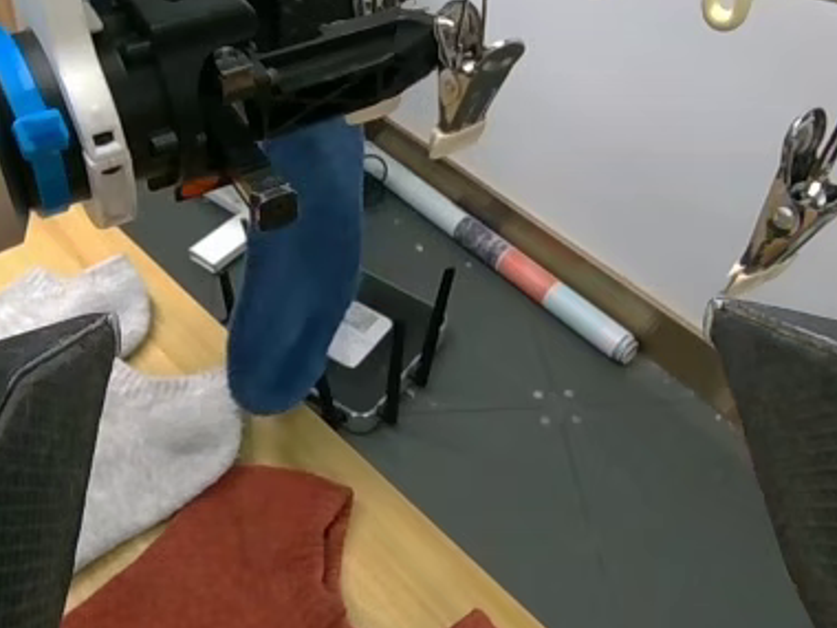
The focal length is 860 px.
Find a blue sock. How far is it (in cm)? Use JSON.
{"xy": [296, 272], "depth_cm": 34.8}
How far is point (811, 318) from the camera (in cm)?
9.3
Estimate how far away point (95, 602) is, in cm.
35.3
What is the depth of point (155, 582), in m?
0.359
